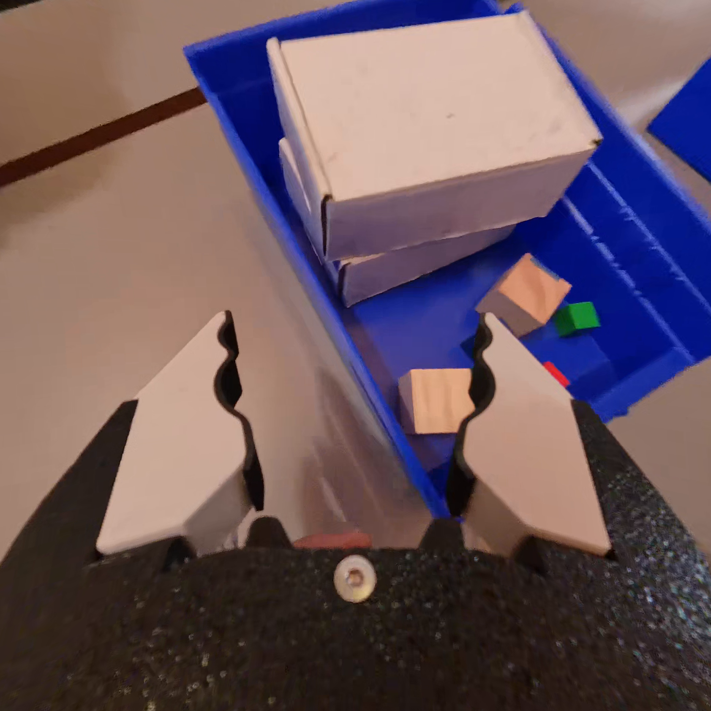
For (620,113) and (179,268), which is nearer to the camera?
(179,268)

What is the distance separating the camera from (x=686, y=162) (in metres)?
0.339

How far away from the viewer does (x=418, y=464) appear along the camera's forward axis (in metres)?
0.141

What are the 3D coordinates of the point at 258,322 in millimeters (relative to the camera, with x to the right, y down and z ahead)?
(-72, -25, 253)

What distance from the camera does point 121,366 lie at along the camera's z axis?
0.236 m

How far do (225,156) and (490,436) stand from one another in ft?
1.029

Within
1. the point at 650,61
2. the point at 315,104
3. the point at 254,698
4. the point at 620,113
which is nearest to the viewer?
the point at 254,698

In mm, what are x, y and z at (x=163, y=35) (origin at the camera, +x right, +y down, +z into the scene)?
(-180, -301, 311)

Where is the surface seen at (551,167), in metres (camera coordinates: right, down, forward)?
(0.107, -0.103, 0.183)

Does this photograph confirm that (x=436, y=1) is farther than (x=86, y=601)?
Yes

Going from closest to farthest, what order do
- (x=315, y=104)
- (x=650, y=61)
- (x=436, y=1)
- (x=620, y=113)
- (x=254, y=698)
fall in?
(x=254, y=698) → (x=315, y=104) → (x=436, y=1) → (x=620, y=113) → (x=650, y=61)

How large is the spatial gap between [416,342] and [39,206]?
307mm

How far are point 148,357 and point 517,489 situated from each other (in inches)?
9.77

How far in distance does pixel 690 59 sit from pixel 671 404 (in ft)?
1.390

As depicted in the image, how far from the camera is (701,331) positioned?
0.683ft

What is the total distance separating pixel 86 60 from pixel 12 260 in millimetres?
200

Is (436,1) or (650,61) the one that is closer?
(436,1)

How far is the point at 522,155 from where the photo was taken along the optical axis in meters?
0.174

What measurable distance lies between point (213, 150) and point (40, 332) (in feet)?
0.633

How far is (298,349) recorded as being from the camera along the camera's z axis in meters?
0.251

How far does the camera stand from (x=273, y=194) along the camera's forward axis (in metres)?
0.278

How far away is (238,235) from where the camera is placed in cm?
26.9

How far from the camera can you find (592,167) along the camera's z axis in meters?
0.218
